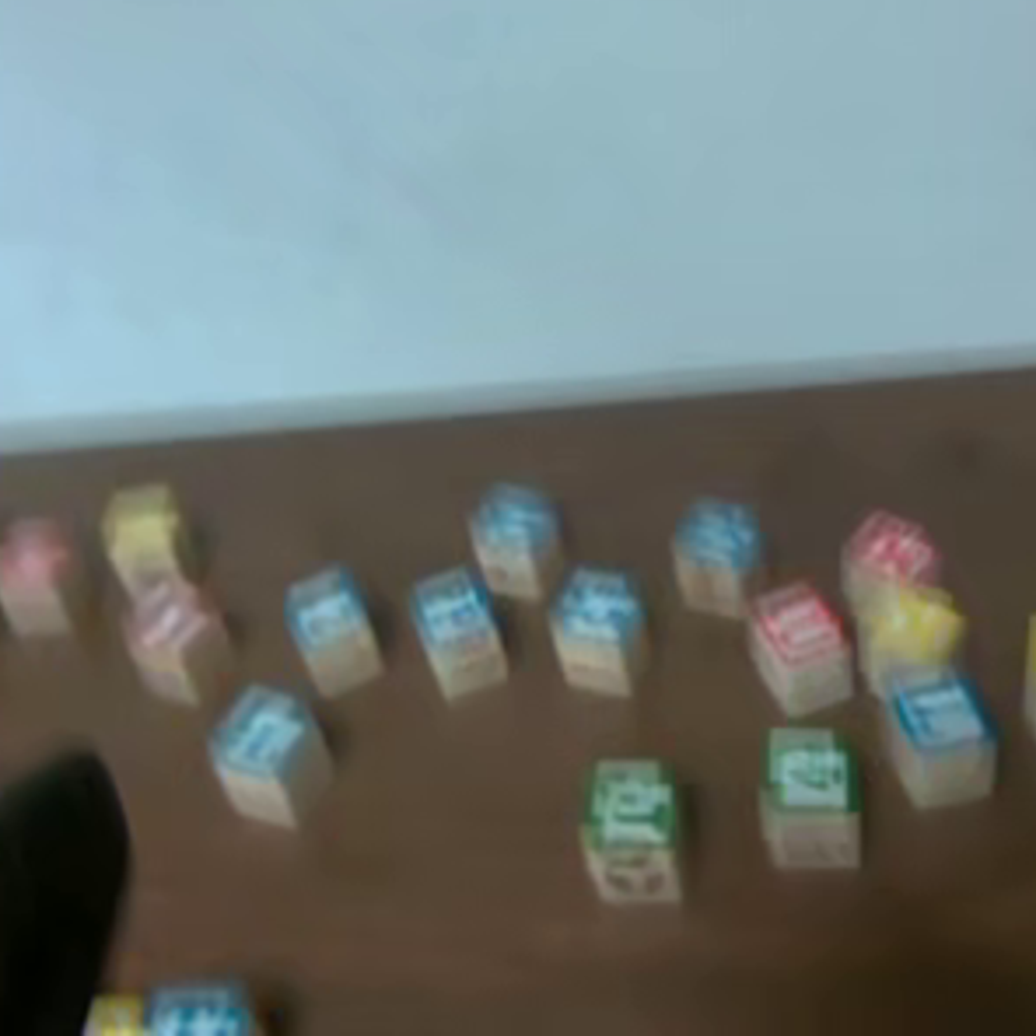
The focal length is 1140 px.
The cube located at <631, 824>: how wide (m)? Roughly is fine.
0.03 m
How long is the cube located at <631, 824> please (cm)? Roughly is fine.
5 cm
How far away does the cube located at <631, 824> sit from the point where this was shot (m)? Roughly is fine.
0.39 m
